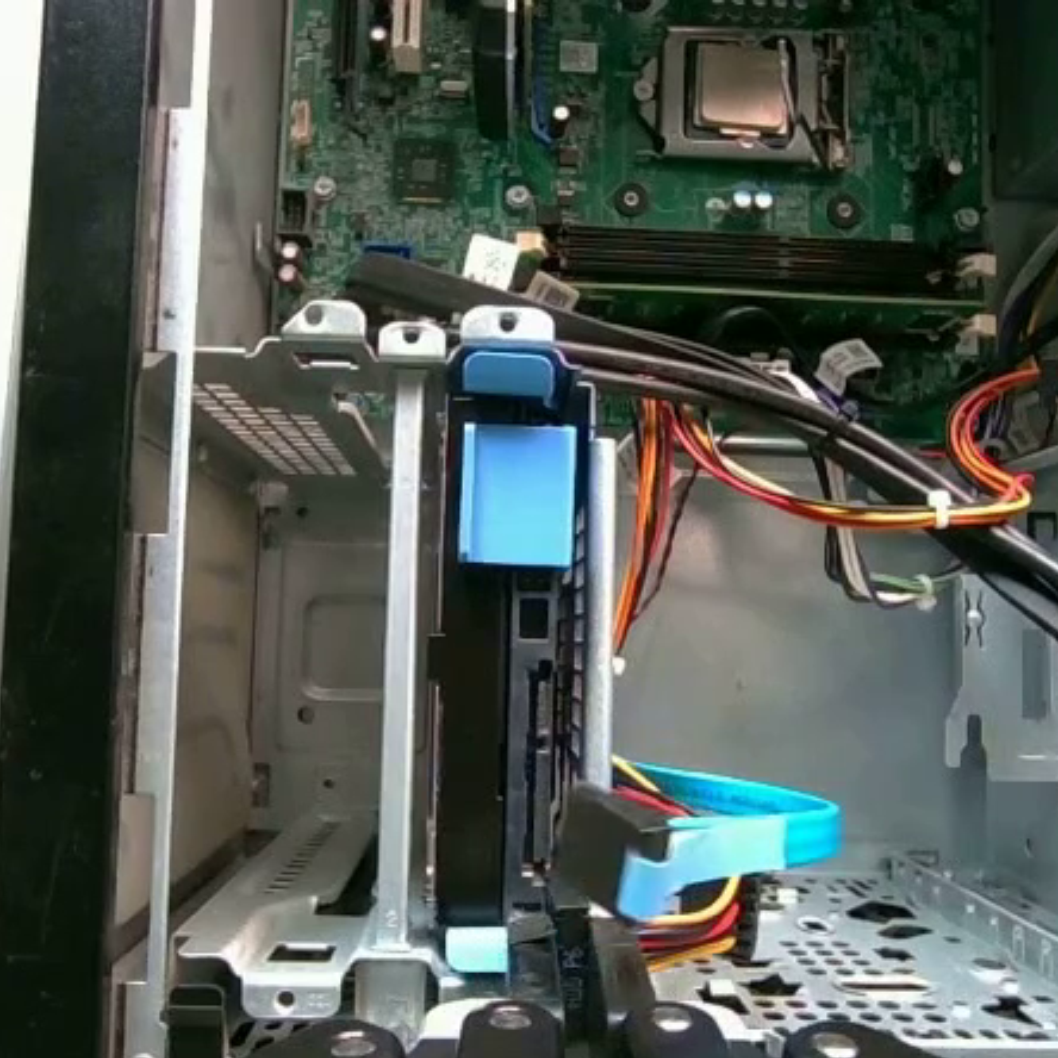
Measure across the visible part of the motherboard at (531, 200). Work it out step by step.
True size ≈ 24.2 cm
Endpoints: (282, 200), (982, 200)
Apparent size = 982 − 282 = 700 px
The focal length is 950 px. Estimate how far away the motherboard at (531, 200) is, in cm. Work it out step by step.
Distance = focal length × true size / apparent size = 950 × 24.2 / 700 = 32.8 cm
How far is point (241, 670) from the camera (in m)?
0.30
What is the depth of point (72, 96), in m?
0.16
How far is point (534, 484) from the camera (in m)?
0.17
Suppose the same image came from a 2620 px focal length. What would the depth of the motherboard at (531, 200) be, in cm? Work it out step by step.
Distance = focal length × true size / apparent size = 2620 × 24.2 / 700 = 90.6 cm
